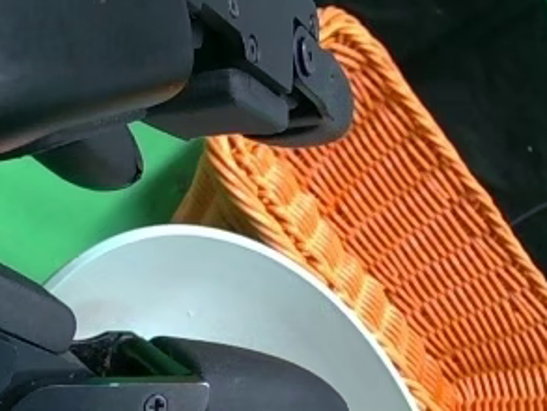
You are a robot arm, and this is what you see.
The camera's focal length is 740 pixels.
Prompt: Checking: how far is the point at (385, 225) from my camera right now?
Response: 46.4 centimeters, roughly.

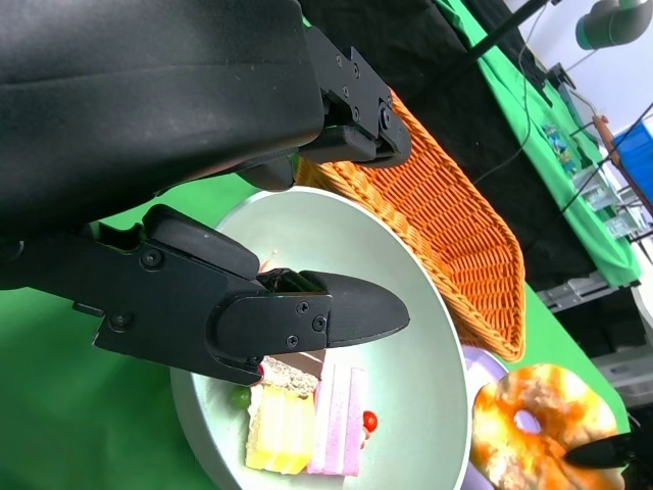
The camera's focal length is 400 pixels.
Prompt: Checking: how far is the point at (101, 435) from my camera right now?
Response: 20.8 centimeters, roughly.

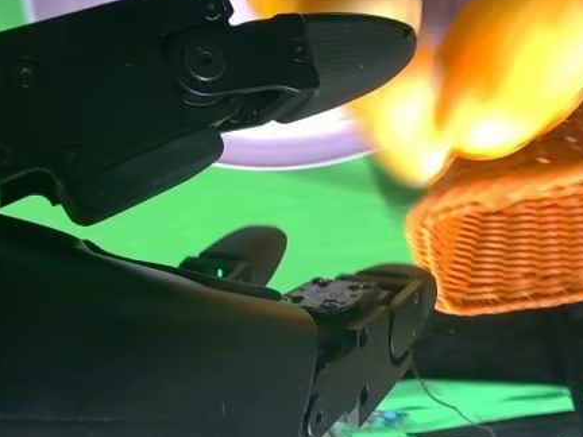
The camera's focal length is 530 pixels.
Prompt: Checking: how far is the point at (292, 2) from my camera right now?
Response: 17.2 centimeters, roughly.

